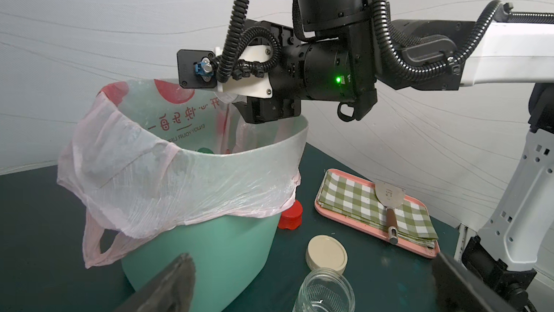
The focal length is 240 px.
- Where does the loose red lid at (290, 217) sit, left or right, with respect to the gripper? Tell me briefly.
- Left, no doubt.
- What's the along-axis gap between the gripper tips and the loose red lid at (290, 217), in inches? Tell me briefly.
- 12.2 inches in the pointing direction.
